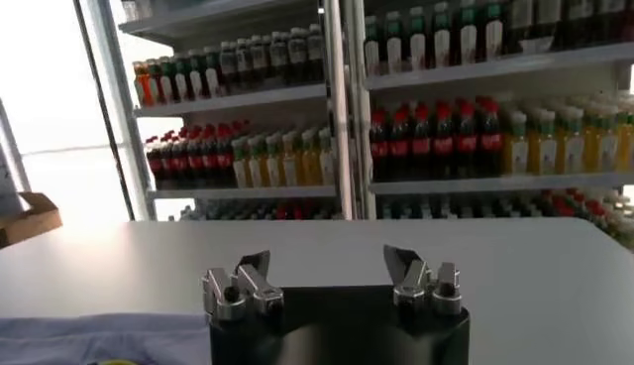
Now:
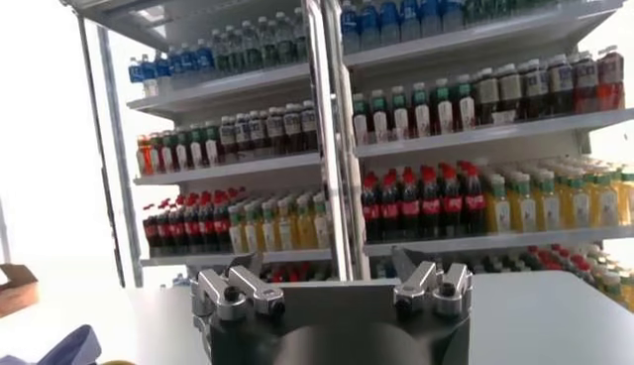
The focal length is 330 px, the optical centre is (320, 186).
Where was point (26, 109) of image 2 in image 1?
[18, 32]
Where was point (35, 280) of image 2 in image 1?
[55, 208]
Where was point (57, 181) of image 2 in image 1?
[62, 111]
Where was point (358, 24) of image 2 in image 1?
out of view
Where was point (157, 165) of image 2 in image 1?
[156, 95]
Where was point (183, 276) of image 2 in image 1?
[191, 208]
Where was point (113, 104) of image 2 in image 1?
[108, 27]
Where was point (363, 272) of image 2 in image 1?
[368, 210]
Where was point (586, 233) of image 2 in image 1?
[607, 178]
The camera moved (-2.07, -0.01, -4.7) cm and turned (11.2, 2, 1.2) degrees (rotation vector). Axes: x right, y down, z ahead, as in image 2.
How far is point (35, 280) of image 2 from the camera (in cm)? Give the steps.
Match in image 1: (55, 208)
Lens distortion: small
With the camera's turn undone = (55, 208) rotated by (-11.2, -2, -1.2) degrees = (27, 282)
Disparity in x = 27 - 35 = -8 px, too small to triangulate
Estimated depth ≈ 236.3 cm
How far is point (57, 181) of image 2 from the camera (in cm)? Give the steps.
Match in image 1: (62, 111)
Lens distortion: small
With the camera's turn undone = (62, 111) rotated by (-11.2, -2, -1.2) degrees = (48, 181)
Disparity in x = 48 - 57 = -9 px, too small to triangulate
Estimated depth ≈ 234.2 cm
